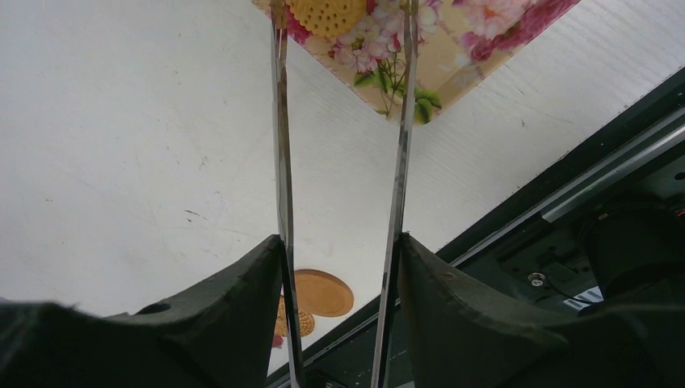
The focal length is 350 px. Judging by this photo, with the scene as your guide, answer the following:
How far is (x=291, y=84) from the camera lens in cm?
25.9

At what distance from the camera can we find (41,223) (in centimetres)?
48.9

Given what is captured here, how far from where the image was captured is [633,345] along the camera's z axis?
0.033 meters

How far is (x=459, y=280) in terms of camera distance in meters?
0.093

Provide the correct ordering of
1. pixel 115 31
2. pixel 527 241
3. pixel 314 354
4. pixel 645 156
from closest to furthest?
pixel 645 156 → pixel 115 31 → pixel 527 241 → pixel 314 354

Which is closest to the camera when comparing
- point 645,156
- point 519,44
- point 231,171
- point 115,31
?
point 519,44

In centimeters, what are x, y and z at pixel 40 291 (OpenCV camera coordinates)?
(-58.7, 18.3, 67.0)

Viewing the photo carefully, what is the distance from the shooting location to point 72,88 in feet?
1.022

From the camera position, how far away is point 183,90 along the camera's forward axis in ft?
0.936

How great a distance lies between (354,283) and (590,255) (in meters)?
0.233

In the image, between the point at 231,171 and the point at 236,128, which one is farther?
the point at 231,171

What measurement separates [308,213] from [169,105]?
158mm

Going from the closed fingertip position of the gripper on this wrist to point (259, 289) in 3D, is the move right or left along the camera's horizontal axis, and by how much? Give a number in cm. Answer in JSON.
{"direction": "left", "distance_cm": 2.3}

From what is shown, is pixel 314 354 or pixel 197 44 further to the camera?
pixel 314 354

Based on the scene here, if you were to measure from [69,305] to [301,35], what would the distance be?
2.504 ft

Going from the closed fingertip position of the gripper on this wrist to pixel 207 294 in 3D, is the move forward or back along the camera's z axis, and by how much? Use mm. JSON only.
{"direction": "back", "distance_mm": 69}

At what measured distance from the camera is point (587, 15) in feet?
0.626

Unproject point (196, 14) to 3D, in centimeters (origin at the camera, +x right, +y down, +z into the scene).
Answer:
(-10.2, -12.7, 24.1)

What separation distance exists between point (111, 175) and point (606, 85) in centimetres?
45.1

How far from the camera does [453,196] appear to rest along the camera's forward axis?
11.51 inches

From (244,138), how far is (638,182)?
304 mm

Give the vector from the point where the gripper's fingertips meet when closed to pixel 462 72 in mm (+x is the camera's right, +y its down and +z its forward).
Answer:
(77, -96, 70)

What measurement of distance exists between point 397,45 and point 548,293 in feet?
0.812

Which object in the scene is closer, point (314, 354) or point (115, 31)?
point (115, 31)

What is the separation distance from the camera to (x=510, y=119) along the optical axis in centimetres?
23.9

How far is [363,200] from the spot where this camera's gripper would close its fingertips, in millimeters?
172

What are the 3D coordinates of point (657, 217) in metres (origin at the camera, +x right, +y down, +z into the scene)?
(0.221, 0.014, 0.243)
